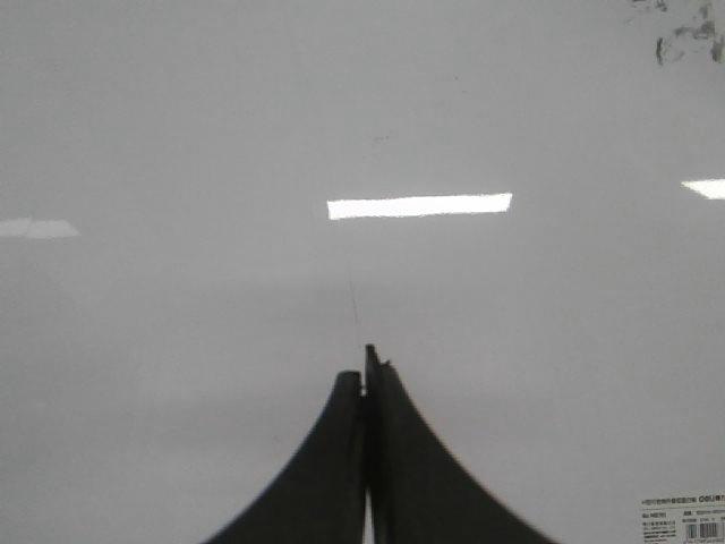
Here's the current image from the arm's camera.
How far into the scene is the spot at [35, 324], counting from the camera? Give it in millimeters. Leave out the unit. 315
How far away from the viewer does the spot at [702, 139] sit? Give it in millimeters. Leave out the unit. 301
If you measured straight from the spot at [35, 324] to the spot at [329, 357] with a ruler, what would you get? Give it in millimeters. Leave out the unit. 166
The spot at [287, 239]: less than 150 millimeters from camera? No
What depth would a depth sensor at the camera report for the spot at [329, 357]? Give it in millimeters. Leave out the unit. 302
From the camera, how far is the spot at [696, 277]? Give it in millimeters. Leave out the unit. 294
